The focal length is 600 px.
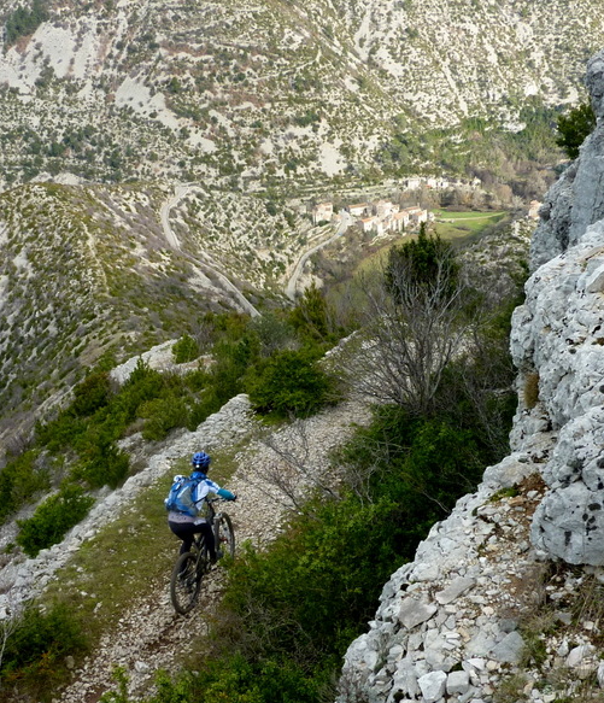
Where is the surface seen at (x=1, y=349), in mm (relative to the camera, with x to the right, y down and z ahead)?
(-18324, -143, 35828)

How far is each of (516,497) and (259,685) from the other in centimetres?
328

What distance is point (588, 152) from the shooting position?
9.80 meters

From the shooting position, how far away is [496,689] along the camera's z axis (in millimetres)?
3632

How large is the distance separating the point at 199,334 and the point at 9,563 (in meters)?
16.7

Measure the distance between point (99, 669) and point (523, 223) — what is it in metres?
49.0

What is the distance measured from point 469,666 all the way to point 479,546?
1.21 m

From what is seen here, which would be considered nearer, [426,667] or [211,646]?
[426,667]

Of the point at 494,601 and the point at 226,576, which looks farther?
the point at 226,576

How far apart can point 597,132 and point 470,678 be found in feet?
29.2

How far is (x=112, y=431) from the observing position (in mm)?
18226

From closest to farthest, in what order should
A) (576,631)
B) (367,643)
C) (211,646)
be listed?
(576,631), (367,643), (211,646)

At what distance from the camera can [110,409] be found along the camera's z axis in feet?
67.0

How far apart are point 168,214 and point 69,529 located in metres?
49.8

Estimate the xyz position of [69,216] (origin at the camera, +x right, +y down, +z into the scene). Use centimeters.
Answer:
(-1631, -944, 4150)

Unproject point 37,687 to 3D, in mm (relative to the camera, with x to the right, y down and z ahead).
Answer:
(-3236, 4121, 7144)

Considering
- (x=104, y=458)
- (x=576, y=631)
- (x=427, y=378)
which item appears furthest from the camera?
(x=104, y=458)

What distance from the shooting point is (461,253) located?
3963 cm

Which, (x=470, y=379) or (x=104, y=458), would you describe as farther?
(x=104, y=458)

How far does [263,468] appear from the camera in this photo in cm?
1247

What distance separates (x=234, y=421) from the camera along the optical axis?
14.8 metres

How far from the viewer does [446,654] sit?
401 centimetres

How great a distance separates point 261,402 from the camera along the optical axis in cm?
1494
